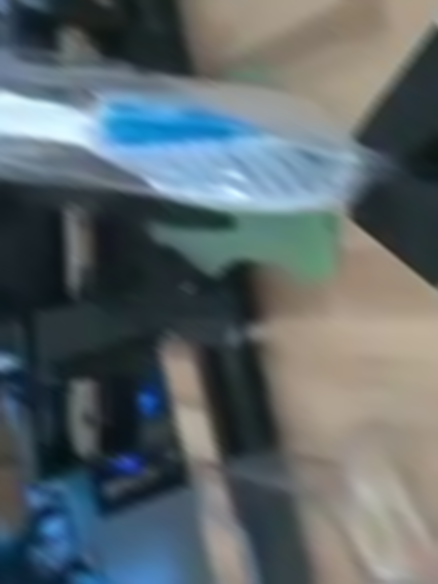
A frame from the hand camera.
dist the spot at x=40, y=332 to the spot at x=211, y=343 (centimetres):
34.1
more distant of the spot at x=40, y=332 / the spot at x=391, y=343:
spot at x=391, y=343
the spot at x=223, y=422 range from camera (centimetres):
70.5
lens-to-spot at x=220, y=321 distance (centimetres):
63.6
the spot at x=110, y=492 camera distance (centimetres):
257.4
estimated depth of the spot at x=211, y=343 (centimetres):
67.2
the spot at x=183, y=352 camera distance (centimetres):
77.0
